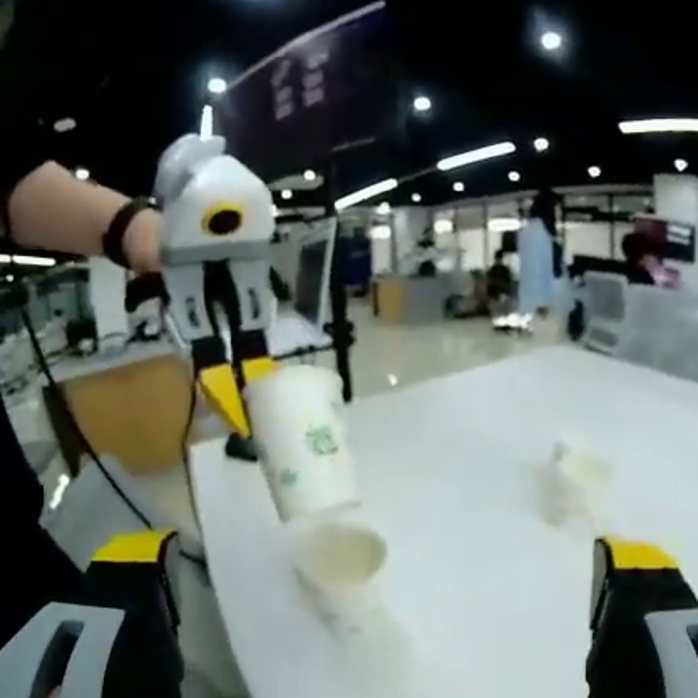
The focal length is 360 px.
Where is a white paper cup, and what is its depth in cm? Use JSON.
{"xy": [295, 404], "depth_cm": 20.1}
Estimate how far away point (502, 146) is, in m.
3.54
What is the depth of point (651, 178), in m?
3.29
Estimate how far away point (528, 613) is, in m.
0.27
